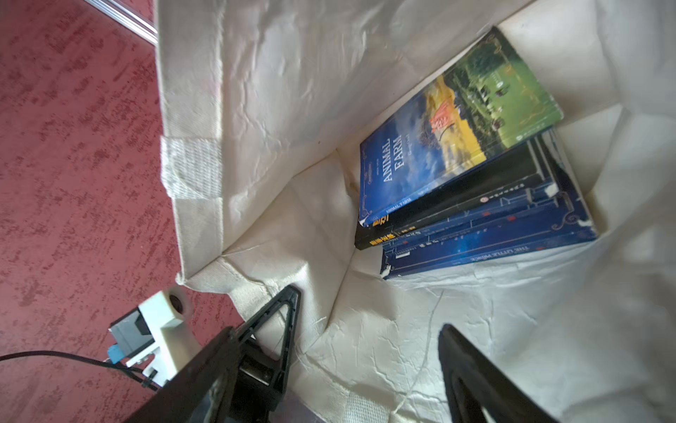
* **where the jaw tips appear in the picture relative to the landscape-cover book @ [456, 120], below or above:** Below
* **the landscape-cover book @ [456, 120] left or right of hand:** Right
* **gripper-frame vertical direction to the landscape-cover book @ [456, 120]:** Up
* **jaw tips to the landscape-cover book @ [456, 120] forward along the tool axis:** 189 mm
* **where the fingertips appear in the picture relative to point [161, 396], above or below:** Above
